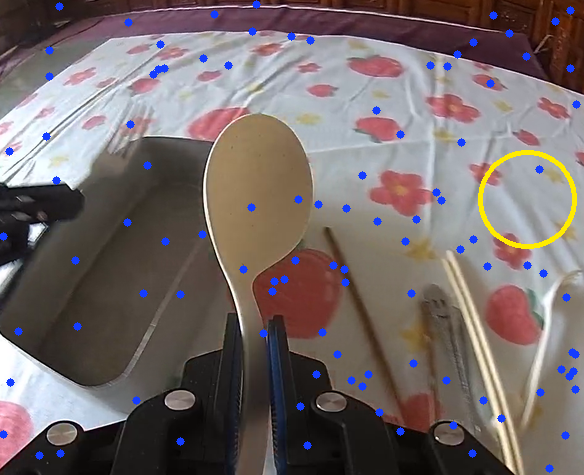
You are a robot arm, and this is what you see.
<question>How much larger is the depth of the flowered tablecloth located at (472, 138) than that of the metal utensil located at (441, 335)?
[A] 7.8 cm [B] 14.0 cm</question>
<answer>[B]</answer>
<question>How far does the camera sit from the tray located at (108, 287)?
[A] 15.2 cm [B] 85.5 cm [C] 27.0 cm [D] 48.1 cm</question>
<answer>[C]</answer>
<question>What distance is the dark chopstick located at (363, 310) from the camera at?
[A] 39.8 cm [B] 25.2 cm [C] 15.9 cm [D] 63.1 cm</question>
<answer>[B]</answer>
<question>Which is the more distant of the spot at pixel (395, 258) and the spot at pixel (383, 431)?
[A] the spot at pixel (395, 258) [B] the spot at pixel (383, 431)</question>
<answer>[A]</answer>
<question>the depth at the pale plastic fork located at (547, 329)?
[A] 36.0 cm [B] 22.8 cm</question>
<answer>[B]</answer>
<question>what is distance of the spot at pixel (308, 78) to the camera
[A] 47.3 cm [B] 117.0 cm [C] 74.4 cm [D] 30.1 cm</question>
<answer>[A]</answer>
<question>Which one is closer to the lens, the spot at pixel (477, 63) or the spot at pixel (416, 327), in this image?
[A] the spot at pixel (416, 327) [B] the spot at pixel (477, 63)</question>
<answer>[A]</answer>
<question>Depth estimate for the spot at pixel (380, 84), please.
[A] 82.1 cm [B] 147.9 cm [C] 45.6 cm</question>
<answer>[C]</answer>
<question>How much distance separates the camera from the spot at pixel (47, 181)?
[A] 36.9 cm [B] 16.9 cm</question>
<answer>[A]</answer>
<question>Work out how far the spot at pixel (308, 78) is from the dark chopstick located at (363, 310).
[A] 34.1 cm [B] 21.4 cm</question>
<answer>[A]</answer>
